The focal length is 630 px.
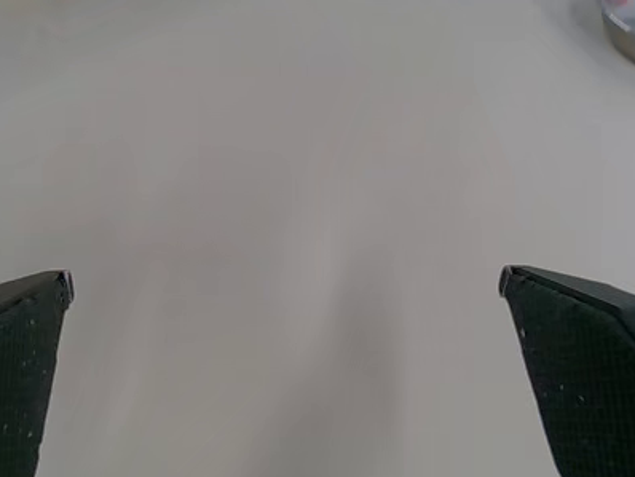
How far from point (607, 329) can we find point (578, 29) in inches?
17.89

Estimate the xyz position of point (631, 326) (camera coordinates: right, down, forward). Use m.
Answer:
(0.036, 0.010, 0.075)

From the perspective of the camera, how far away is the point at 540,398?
9.5cm

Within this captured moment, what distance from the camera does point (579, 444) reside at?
0.270 feet

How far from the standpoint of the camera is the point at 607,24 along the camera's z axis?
1.525 feet

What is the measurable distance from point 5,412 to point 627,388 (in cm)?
7.2

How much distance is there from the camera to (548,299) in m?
0.094

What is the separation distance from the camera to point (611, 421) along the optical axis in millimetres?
75

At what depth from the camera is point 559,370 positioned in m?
0.089

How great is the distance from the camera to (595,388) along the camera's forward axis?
7.9 centimetres

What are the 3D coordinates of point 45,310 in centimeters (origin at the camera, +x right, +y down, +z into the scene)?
(-4.0, 1.0, 8.8)

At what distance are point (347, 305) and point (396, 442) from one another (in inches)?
2.33

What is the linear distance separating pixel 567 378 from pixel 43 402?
0.072 metres

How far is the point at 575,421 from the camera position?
84 millimetres

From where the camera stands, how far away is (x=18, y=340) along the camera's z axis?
0.254 ft

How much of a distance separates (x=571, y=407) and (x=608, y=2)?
489 millimetres

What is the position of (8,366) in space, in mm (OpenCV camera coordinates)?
(-38, 16, 73)
